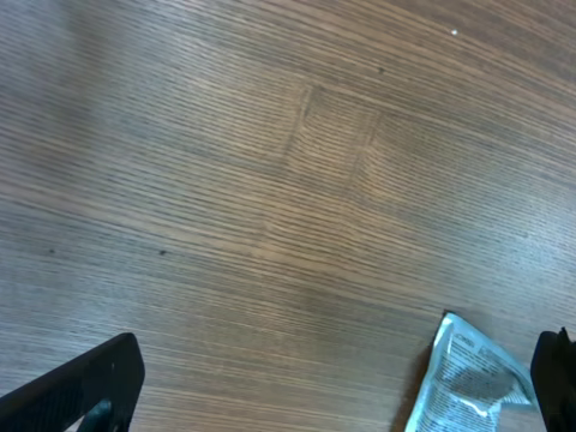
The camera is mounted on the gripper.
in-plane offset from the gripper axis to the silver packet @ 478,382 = 8 centimeters to the right; 12 centimeters down.
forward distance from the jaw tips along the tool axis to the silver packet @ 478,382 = 10 centimeters.
